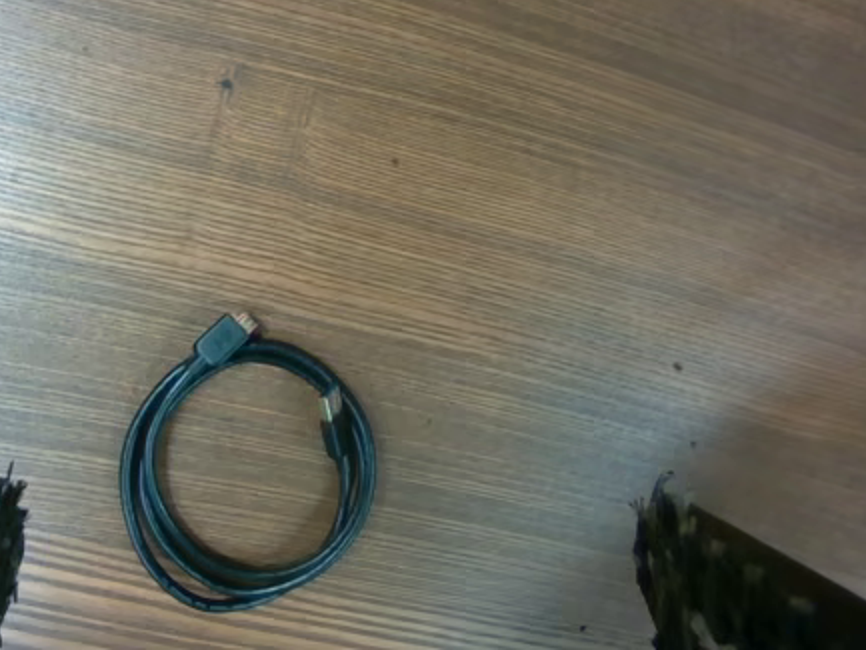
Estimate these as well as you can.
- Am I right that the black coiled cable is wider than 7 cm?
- Yes
